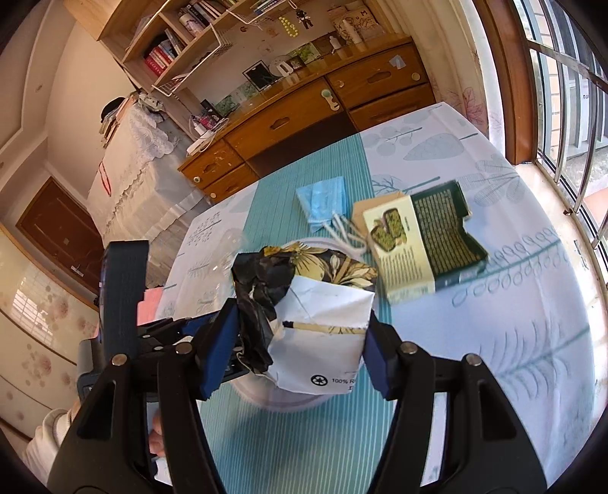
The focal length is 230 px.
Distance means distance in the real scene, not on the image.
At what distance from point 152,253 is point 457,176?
1873 mm

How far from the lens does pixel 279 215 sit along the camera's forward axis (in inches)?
14.48

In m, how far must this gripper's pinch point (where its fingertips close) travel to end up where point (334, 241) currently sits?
0.147

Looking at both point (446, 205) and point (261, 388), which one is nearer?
point (446, 205)

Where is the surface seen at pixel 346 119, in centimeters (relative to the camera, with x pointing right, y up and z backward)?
(18.3, 46.4, -81.3)

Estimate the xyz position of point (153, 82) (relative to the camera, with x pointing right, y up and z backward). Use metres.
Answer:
(-0.852, 0.919, -0.939)

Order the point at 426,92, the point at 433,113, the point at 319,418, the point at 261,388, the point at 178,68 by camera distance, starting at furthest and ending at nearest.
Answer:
the point at 178,68
the point at 426,92
the point at 433,113
the point at 261,388
the point at 319,418

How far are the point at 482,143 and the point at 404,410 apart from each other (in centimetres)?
31.5

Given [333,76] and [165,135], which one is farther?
[165,135]

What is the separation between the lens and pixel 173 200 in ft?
3.812

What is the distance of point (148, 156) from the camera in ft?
3.464

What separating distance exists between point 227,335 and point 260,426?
0.161 m

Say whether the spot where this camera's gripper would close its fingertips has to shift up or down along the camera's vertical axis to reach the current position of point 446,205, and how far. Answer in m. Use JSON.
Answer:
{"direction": "up", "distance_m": 0.066}

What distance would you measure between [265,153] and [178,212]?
0.610m

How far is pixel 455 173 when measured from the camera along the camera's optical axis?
8.56 inches

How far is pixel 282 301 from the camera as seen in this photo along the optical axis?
0.331 feet

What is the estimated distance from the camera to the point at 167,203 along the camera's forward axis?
114.5 centimetres

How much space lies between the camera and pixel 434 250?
0.539 ft

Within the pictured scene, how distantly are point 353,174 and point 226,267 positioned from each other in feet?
0.798

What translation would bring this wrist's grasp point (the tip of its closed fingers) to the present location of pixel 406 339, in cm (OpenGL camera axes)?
(8.3, -4.2, -2.8)

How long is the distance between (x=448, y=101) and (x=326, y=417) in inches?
32.14

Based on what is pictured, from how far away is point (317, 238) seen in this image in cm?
28.7

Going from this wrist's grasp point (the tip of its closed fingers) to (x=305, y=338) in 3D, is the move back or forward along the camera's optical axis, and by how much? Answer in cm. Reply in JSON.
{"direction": "back", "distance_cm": 3.4}

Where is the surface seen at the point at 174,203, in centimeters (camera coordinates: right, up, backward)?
(-69.5, 20.1, -116.5)

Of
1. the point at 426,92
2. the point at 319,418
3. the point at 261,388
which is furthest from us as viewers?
the point at 426,92

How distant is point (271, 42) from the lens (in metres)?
0.939

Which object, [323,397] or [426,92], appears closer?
[323,397]
